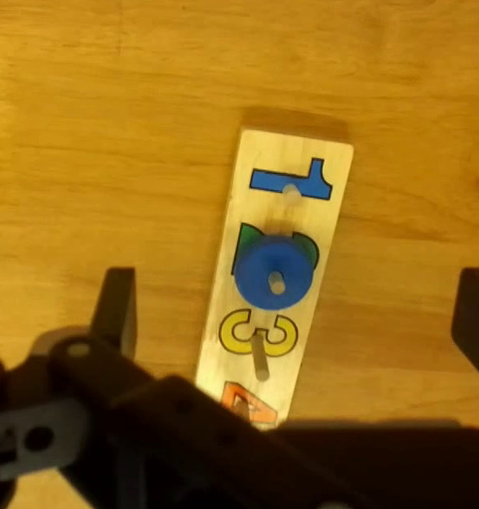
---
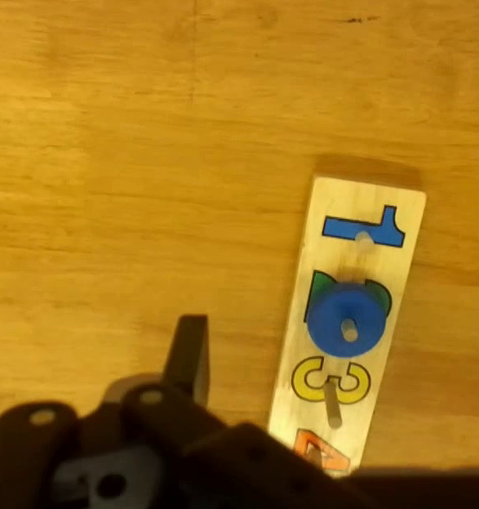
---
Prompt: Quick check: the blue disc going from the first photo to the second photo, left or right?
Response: right

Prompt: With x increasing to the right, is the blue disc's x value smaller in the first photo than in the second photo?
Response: yes

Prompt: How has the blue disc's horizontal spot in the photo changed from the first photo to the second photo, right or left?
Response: right

